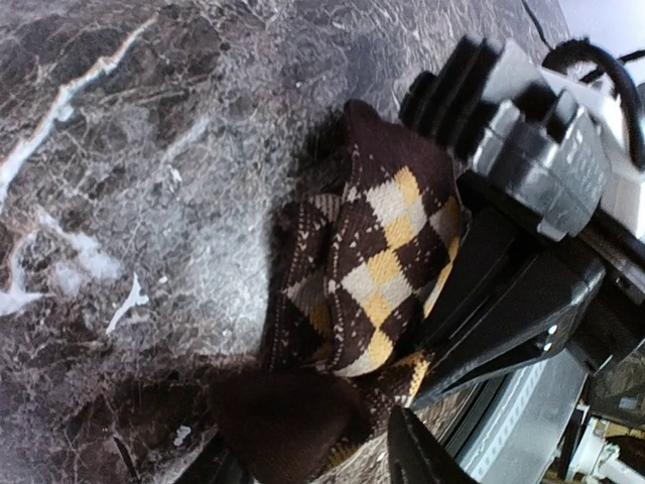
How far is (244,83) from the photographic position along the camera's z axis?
97 mm

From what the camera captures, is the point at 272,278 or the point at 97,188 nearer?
the point at 97,188

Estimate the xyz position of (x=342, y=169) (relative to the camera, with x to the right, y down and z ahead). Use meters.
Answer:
(0.010, -0.026, 0.120)

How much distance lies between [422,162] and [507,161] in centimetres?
7.1

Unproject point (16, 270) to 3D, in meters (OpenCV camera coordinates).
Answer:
(-0.075, 0.007, 0.065)

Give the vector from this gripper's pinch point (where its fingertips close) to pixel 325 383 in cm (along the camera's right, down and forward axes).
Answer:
(0.1, -1.1, 0.9)

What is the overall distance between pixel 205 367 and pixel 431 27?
7.24 inches

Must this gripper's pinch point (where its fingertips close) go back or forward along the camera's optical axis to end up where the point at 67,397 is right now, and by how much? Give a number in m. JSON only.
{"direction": "back", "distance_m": 0.020}

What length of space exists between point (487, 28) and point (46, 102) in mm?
249

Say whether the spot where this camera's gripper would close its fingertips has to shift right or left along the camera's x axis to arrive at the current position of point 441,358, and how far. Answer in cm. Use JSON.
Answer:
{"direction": "right", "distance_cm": 4.3}

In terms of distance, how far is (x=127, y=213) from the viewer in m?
0.08

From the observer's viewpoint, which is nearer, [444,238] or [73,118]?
[73,118]

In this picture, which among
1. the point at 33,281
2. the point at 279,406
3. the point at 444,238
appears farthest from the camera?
the point at 444,238

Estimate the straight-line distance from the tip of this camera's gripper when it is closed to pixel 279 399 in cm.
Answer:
1.5

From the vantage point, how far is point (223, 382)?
99mm

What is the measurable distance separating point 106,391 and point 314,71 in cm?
12.2

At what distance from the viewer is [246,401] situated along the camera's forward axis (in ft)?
0.30

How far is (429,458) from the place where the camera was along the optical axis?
6.2cm

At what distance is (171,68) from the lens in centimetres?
8.4

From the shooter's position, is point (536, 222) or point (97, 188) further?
point (536, 222)

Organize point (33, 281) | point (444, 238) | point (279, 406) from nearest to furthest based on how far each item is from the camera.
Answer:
1. point (33, 281)
2. point (279, 406)
3. point (444, 238)

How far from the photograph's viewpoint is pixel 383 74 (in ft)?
0.43

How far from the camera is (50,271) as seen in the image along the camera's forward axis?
7.0 centimetres

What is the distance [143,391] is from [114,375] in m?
0.01

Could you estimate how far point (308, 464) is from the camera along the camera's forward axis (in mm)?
80

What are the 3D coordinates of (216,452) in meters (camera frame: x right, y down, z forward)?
(-0.022, 0.048, 0.067)

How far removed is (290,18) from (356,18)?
33 millimetres
